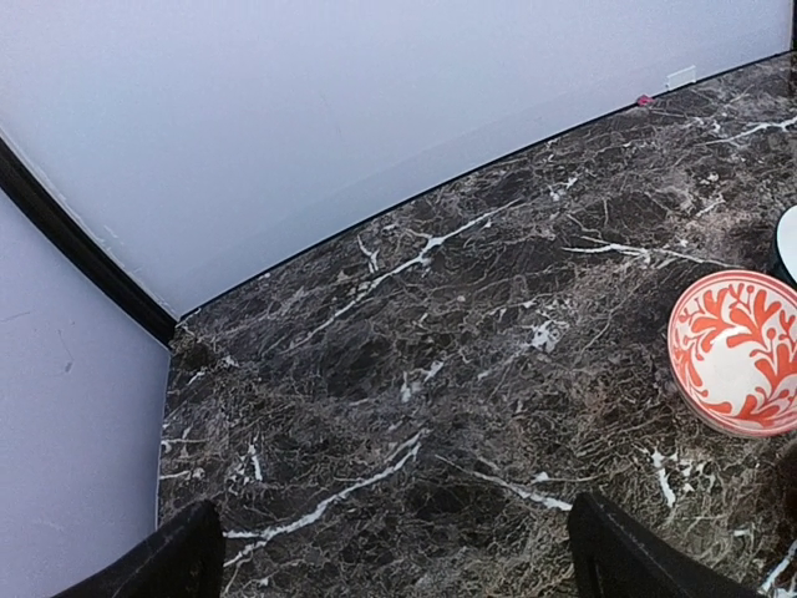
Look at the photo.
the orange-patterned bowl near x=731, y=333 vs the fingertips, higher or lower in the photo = higher
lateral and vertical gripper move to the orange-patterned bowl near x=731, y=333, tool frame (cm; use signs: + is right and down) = 23.6, 2.7
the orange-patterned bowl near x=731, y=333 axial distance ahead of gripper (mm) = 141
